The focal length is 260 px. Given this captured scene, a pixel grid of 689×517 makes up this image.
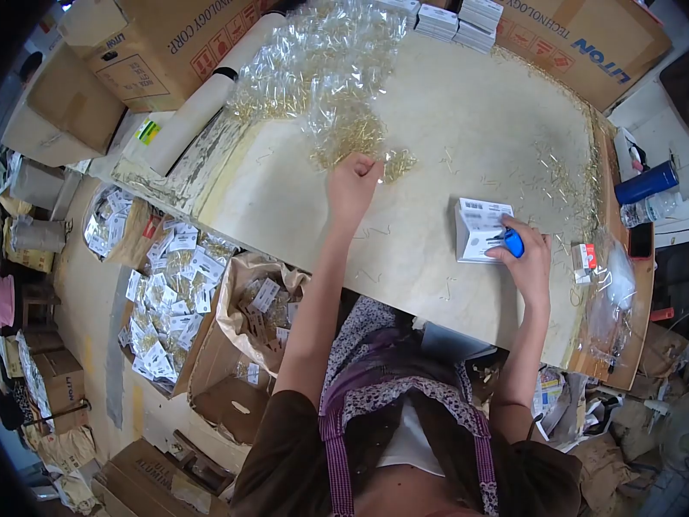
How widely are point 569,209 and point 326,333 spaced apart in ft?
1.81

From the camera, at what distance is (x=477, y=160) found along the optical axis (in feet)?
1.42

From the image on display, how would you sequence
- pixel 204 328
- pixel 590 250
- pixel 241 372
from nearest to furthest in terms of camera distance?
pixel 590 250
pixel 204 328
pixel 241 372

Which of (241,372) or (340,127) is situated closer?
(340,127)

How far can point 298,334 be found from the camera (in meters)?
0.34

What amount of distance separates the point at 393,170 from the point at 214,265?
54.1 cm

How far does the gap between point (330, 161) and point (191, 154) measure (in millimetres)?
319

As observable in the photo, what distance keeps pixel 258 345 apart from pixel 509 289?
56.9 cm

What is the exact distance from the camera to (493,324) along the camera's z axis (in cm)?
38.7

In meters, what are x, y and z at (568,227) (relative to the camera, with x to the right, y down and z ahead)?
(0.464, -0.069, 0.400)

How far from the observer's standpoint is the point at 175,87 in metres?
0.40

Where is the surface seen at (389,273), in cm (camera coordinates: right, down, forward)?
(7.1, 2.4, 41.1)

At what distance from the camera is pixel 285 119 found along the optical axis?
466mm

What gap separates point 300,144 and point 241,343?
0.48m

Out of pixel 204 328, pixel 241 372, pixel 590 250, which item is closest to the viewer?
pixel 590 250

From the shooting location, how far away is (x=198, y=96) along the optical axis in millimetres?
428

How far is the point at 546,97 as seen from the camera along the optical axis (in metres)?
0.45

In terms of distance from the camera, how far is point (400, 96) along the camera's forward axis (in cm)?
46.4

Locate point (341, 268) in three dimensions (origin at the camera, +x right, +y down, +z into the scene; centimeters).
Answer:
(-0.4, 1.3, 36.7)

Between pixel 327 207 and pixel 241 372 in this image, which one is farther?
pixel 241 372

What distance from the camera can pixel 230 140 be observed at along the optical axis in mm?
466

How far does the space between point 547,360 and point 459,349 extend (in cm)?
19.4
